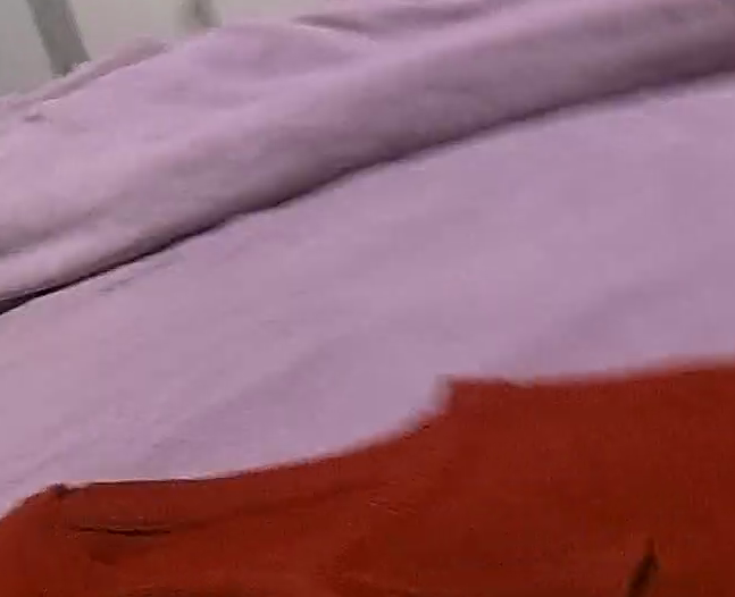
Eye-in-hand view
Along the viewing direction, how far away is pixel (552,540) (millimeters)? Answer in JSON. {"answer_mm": 214}
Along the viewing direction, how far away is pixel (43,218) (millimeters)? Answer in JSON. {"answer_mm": 722}
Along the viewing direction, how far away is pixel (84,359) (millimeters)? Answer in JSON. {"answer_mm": 522}
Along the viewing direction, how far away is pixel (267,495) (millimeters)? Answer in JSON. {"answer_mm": 293}
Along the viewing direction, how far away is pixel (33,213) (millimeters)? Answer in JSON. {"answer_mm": 732}
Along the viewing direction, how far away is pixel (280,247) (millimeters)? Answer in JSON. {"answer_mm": 550}
